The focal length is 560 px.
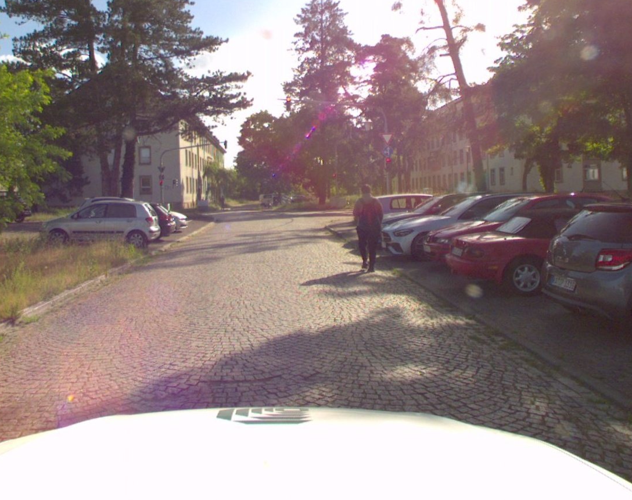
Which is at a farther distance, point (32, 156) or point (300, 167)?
point (300, 167)

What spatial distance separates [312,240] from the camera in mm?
18542

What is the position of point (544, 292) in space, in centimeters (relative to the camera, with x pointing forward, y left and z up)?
(722, -269, -48)

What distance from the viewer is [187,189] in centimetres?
6958

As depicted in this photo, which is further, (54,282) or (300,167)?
(300,167)

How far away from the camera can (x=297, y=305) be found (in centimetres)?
780

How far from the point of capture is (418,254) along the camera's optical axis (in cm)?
1323

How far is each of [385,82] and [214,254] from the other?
43.6 metres

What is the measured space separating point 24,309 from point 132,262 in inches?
248

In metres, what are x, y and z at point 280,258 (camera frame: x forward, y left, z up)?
(13.55, 0.93, -0.19)

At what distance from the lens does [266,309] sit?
25.1 feet

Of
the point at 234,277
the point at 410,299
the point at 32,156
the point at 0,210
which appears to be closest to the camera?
the point at 410,299

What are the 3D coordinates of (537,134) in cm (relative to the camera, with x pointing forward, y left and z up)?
(4029, -1497, 799)

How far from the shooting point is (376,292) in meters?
9.15

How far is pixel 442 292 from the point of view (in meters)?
9.04

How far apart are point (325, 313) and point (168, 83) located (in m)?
30.9

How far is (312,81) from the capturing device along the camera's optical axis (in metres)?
61.3

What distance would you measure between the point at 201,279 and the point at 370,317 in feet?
13.3

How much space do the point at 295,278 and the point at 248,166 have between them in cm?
6537

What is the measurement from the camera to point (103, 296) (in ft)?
29.9

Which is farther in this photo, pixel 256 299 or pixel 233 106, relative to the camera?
pixel 233 106

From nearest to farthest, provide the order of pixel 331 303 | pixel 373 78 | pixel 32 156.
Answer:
pixel 331 303, pixel 32 156, pixel 373 78

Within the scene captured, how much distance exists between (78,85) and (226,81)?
9950 millimetres
